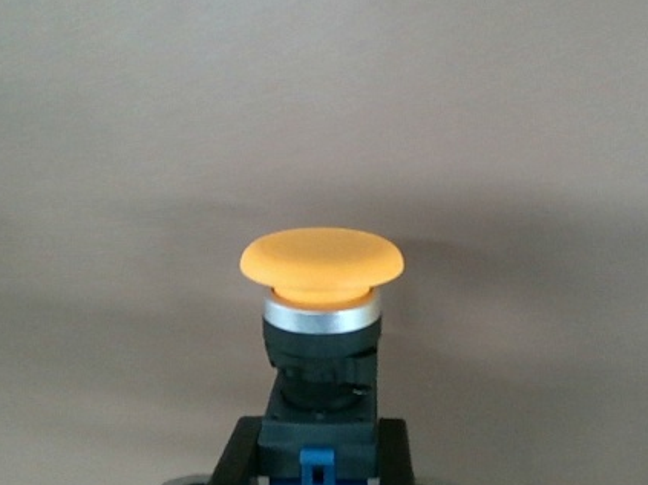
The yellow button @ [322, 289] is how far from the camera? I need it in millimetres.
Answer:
137 mm.
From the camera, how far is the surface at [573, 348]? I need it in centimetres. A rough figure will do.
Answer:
Close to 22 cm.
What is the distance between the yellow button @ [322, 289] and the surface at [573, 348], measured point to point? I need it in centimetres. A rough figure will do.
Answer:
Around 13 cm, point to point.
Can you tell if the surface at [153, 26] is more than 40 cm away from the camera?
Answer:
no
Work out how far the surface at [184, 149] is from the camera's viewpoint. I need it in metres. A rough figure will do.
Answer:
That's 0.21 m.
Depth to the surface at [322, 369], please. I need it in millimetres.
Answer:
Looks like 138 mm.
